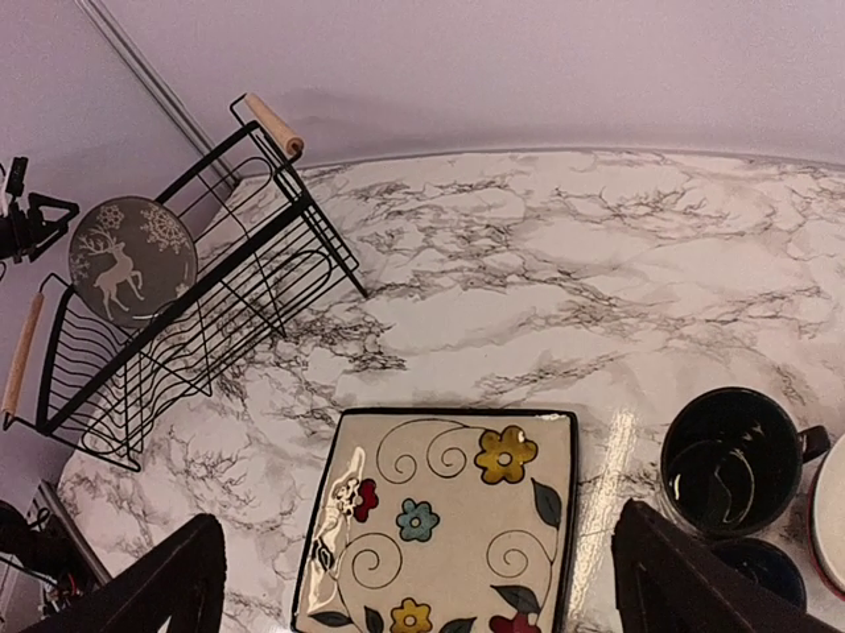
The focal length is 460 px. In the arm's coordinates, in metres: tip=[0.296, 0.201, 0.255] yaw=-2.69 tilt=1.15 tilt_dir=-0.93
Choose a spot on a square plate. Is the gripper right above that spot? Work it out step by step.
Square plate: at (442, 528)
Going straight down, the gripper lands at: (545, 582)
Error right in the image ≈ -0.074 m
Error up in the image ≈ 0.051 m
Image right, in the arm's axes = (cos(yaw), sin(yaw)) = (cos(-2.69), sin(-2.69)) = (-0.900, -0.436)
Image up, in the arm's axes = (-sin(yaw), cos(yaw)) = (0.436, -0.900)
Move = error right × image right + error up × image up = -0.074 × (-0.900, -0.436) + 0.051 × (0.436, -0.900) = (0.089, -0.014) m
Goal = tip + move = (0.296, 0.201) + (0.089, -0.014) = (0.385, 0.187) m
Distance to move = √(0.089² + (-0.014)²) = 0.090 m
Lined up (within 0.02 m)? 0.090 ≥ 0.02, so no
